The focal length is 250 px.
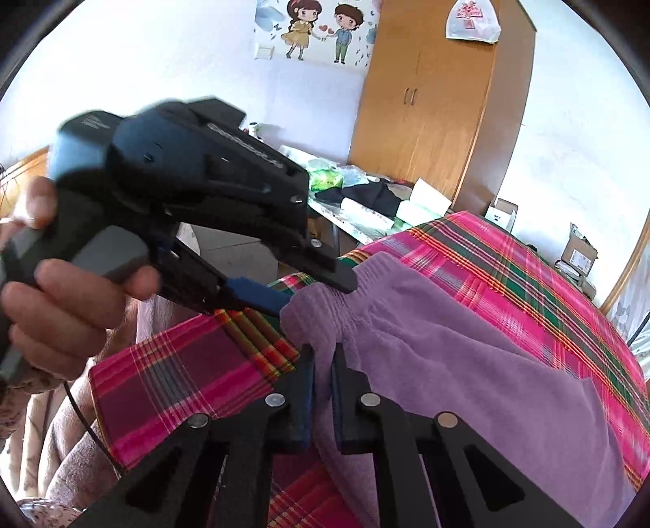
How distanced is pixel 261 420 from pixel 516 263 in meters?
0.49

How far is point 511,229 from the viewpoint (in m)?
1.17

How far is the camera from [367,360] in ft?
0.48

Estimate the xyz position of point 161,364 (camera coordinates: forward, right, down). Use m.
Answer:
(0.138, -0.110, 0.054)

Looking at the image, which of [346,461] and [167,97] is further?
[167,97]

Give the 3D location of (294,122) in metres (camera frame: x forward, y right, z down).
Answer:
(1.196, -0.159, -0.931)

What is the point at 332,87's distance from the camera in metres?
1.14

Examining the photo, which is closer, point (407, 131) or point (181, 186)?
point (181, 186)

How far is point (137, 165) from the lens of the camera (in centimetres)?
6.3

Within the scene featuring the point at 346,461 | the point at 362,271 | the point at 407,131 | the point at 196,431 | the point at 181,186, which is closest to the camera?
the point at 196,431

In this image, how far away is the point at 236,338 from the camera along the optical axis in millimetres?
168

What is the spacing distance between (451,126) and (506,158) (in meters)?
0.50

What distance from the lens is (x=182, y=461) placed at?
0.149ft

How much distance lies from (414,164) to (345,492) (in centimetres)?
132.0

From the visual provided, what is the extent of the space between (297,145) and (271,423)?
1.52 meters

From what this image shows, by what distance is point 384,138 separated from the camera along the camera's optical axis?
120.3 centimetres

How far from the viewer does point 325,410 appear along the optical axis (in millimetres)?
111

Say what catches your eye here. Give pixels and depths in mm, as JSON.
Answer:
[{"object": "purple garment", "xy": [467, 366], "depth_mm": 149}, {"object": "wooden wardrobe", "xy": [439, 102], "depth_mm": 841}]
